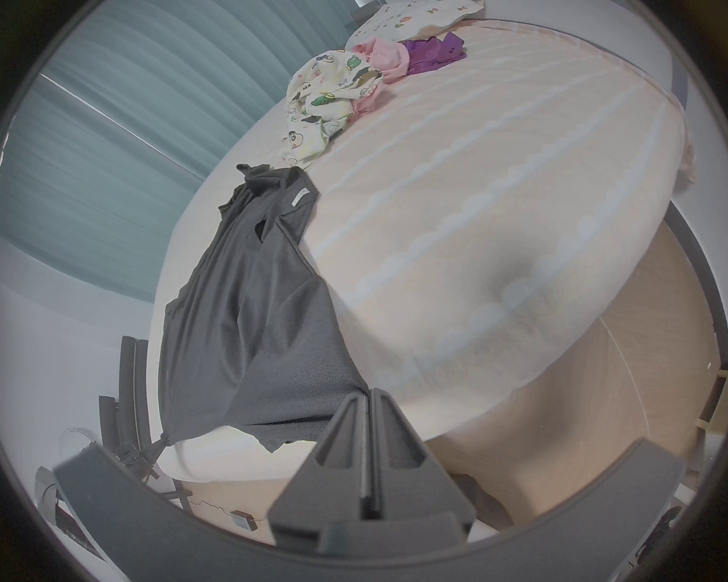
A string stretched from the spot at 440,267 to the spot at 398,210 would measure 0.073 meters.
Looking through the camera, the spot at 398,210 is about 0.180 meters away.
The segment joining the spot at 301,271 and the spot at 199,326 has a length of 0.255 meters.
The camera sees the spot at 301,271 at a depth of 0.198 meters.
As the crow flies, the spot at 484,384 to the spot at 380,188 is 0.206 meters.
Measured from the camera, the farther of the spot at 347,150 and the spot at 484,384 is the spot at 347,150.
